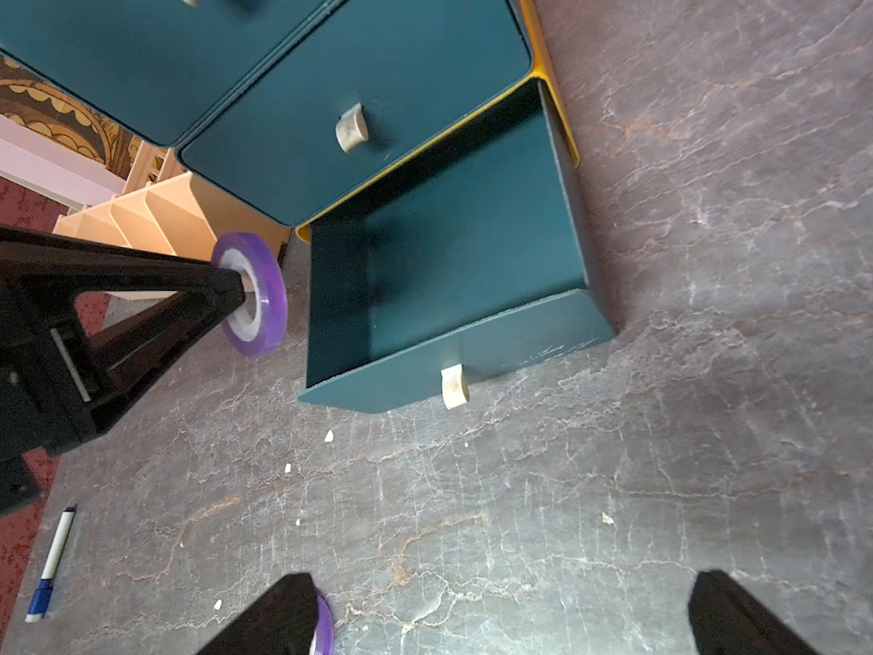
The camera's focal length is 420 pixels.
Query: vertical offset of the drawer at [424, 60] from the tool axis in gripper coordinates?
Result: up: 4.7 inches
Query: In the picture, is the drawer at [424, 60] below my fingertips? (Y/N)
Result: N
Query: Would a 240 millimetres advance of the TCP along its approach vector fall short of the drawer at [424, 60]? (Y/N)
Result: N
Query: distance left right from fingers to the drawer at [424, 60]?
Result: left: 1.4 inches
